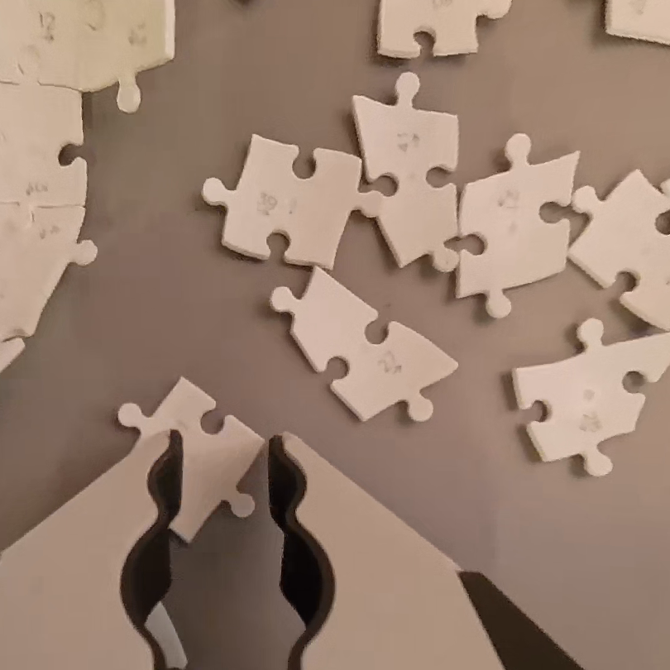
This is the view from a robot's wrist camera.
How far is the surface at x=113, y=40 from where the picture was taken?
0.155 m
What's the depth of the surface at x=326, y=515 in this frame?
0.103 m
Give me the depth of the surface at x=88, y=31.
0.157 m
what's the real distance the surface at x=326, y=515 to the surface at x=88, y=31
0.119 m
